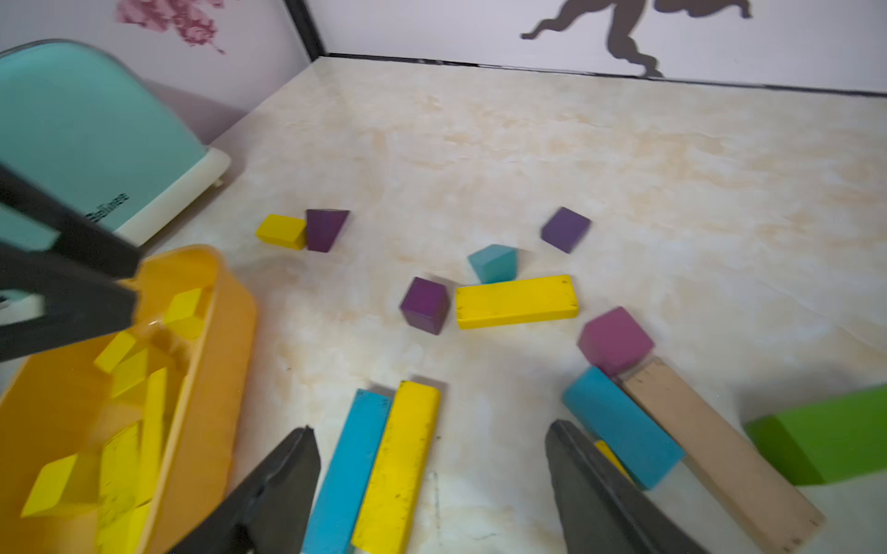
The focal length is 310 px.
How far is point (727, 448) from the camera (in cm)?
16.9
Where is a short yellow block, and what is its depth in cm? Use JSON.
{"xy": [540, 298], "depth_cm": 23.8}
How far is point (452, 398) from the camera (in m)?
0.23
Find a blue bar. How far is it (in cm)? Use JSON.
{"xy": [334, 516], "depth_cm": 18.8}
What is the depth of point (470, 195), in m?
0.34
